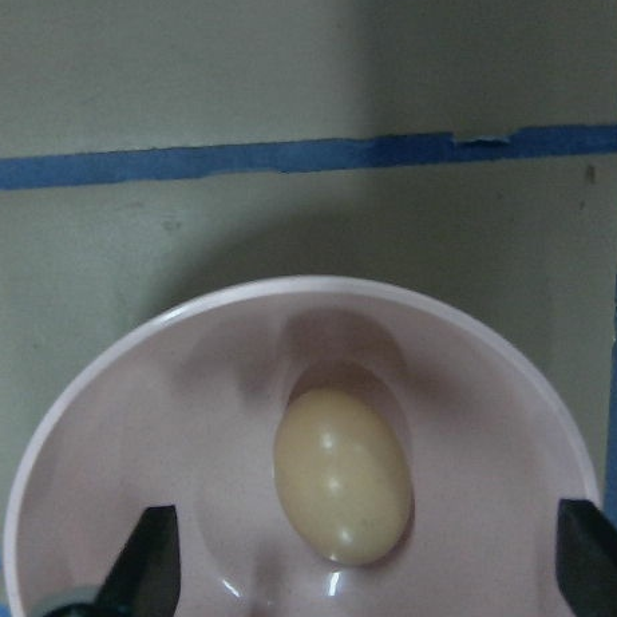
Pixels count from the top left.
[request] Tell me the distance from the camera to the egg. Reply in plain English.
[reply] Its depth is about 19.0cm.
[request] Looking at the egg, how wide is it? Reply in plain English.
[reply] About 4.2cm, judging by the image.
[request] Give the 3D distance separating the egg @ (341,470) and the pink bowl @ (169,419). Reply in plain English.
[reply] 5.9cm
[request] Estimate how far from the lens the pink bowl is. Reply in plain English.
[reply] Close to 20.3cm.
